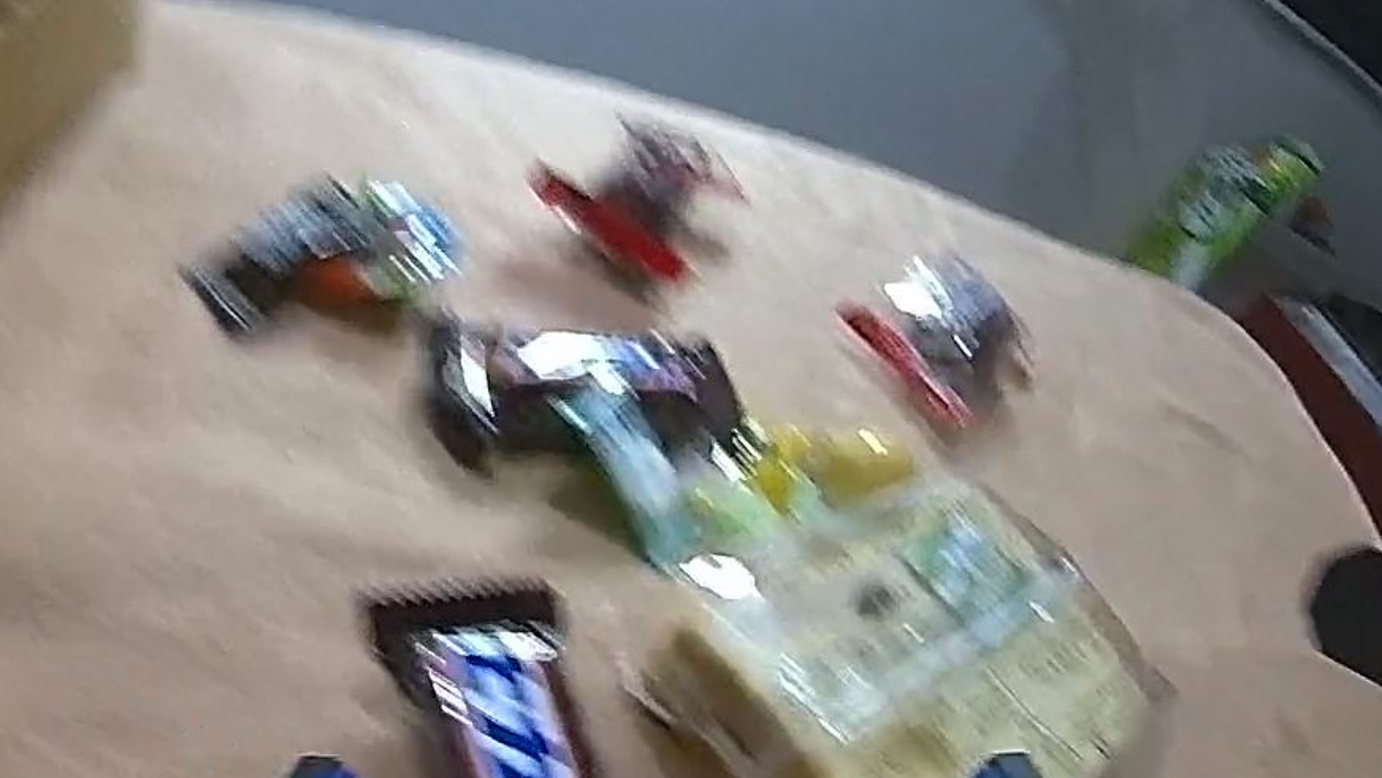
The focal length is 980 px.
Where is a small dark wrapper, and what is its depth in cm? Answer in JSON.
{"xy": [498, 384], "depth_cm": 22.6}
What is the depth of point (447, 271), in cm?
26.7
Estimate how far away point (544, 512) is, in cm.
22.4
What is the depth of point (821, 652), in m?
0.186
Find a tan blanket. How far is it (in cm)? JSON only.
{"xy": [15, 671], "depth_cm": 14.8}
